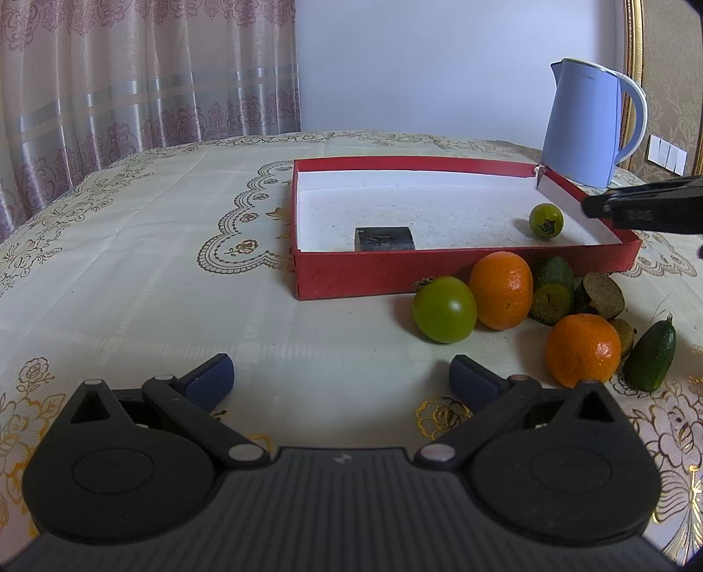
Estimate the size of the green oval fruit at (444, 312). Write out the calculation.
True span ~ 3.3 cm
Edge pixels: (420, 330), (471, 292)
Span in pixels = sqrt((471 - 420)**2 + (330 - 292)**2) = 64 px
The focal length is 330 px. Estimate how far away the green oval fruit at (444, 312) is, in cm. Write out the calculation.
Distance from the camera = focal length * true span / span in pixels = 330 * 3.3 / 64 = 17.0 cm
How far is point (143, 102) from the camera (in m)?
0.67
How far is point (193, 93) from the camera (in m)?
0.78
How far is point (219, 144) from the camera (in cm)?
56.9
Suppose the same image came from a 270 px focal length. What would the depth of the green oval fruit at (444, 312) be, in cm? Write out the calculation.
Distance from the camera = focal length * true span / span in pixels = 270 * 3.3 / 64 = 13.9 cm
